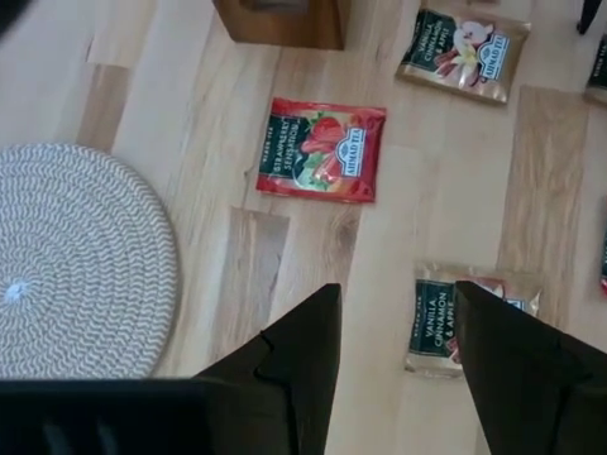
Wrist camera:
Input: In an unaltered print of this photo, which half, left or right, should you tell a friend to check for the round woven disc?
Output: left
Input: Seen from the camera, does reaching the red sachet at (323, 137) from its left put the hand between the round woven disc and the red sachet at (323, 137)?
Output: yes
